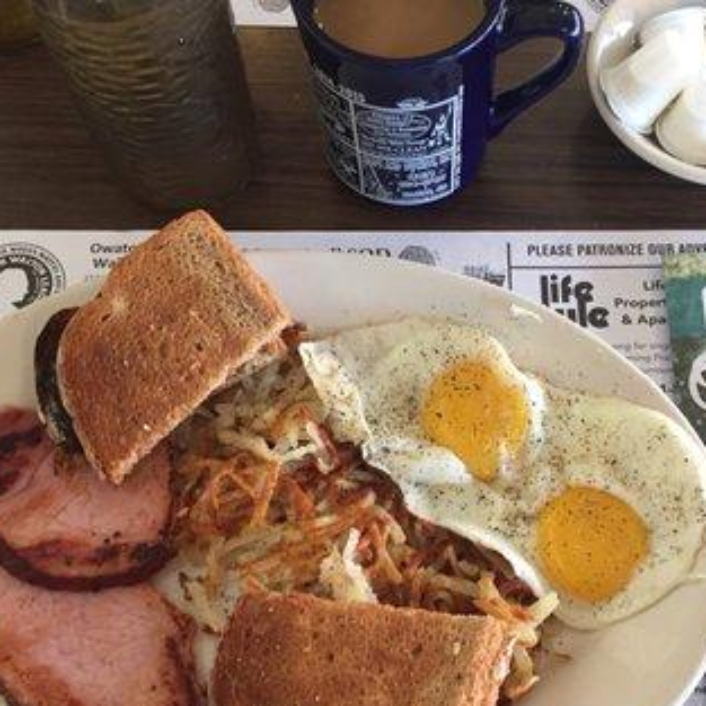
Q1. Is the shredded potato's width bigger than 0.2 metres? Return a boolean.
A1. False

Q2. depth from camera for the toasted bread slice located at column 362, row 702
A2. 0.503 metres

Q3. how long the sunny side up egg located at column 522, row 463 in real life
A3. 0.150 metres

